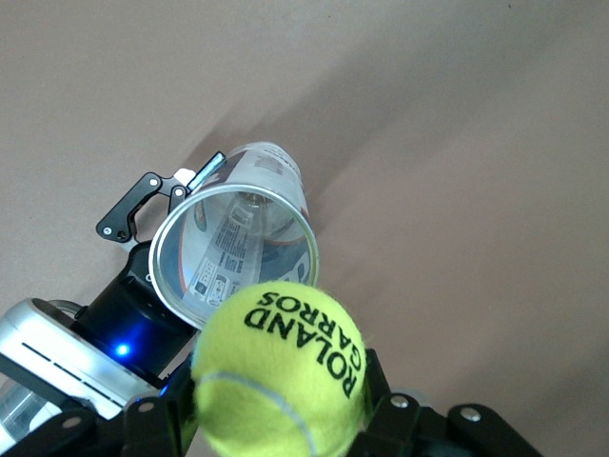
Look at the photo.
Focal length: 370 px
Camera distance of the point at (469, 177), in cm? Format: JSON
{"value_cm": 38.4}
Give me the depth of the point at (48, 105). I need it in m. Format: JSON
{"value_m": 0.322}
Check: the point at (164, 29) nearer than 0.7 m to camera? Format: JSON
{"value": true}
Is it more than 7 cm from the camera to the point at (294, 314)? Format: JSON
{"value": true}
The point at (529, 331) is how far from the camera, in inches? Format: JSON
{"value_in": 17.9}
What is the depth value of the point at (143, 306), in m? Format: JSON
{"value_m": 0.260}
